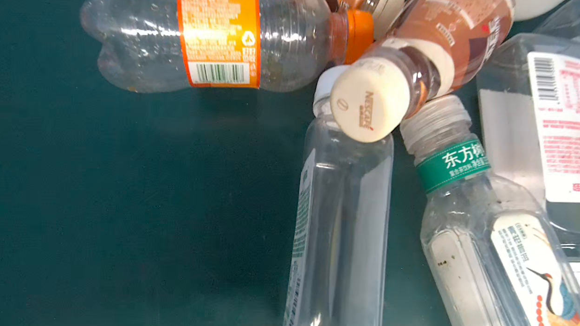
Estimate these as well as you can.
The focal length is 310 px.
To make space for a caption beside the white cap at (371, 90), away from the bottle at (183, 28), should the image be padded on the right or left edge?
Right
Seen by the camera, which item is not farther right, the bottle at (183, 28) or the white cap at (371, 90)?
The bottle
